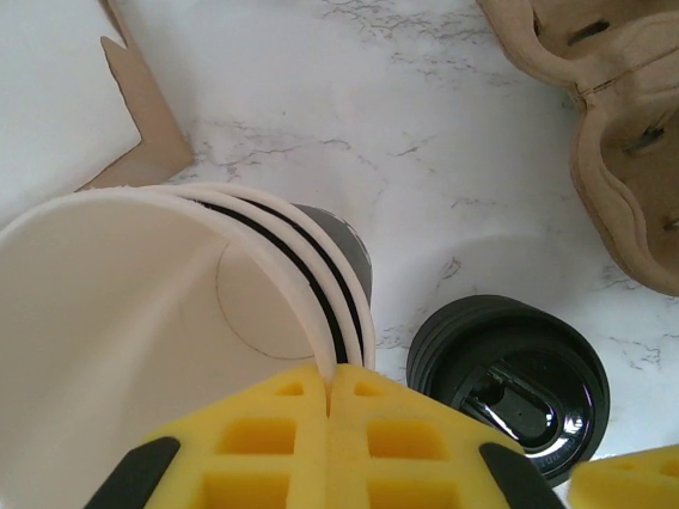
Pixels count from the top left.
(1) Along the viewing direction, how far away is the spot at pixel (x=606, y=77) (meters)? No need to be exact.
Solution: That's 0.21m.
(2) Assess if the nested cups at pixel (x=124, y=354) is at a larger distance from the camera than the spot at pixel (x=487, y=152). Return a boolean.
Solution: False
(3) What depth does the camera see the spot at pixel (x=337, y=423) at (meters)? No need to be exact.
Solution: The depth is 0.07m.
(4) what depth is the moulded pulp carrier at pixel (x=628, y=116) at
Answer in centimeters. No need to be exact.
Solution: 21cm or so.
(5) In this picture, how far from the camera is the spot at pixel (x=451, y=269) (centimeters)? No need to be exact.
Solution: It's 27cm away.
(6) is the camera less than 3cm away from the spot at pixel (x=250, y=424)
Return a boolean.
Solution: False
